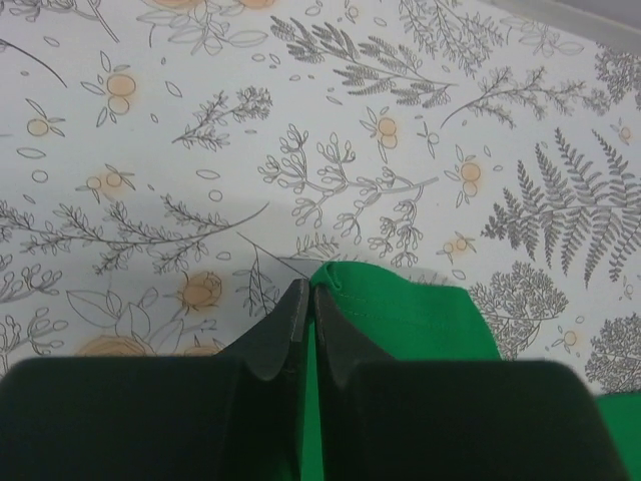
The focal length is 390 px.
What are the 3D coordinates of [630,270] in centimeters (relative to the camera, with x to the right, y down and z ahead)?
(21.0, 1.7, 25.6)

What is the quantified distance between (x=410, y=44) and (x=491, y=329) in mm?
172

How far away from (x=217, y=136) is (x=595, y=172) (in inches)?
9.41

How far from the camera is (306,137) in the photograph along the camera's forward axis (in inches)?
8.23

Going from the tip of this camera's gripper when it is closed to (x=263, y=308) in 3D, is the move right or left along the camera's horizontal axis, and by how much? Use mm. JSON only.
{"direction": "left", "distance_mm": 23}

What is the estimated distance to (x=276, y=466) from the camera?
2.47 inches

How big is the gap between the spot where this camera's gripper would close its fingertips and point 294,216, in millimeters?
65

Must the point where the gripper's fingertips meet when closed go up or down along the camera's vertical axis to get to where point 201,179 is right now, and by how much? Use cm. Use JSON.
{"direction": "up", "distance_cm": 5.0}

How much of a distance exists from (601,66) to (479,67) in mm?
95

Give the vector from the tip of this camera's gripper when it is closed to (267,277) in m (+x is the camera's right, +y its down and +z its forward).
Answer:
(-0.021, -0.001, 0.051)

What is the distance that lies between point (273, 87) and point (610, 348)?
0.262m

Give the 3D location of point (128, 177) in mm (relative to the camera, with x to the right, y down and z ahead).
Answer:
(-88, -32, 187)

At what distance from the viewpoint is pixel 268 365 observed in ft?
0.239

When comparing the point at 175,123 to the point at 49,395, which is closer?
the point at 49,395

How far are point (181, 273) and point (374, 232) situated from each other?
0.102m

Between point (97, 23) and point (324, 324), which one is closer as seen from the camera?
point (324, 324)

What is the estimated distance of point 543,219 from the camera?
0.242 m

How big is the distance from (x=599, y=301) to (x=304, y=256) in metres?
0.195

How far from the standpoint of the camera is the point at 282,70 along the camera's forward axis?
0.208 m

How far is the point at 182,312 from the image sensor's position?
19.0 cm

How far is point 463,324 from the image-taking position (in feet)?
0.732

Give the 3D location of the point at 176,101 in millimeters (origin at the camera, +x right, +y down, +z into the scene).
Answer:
(-68, -71, 194)

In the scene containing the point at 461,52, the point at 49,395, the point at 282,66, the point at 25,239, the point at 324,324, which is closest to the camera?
the point at 49,395

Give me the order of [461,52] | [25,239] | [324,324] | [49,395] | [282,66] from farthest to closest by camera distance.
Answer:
1. [461,52]
2. [282,66]
3. [25,239]
4. [324,324]
5. [49,395]

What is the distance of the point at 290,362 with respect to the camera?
7.7cm

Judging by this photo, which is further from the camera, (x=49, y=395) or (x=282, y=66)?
(x=282, y=66)

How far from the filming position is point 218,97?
199 millimetres
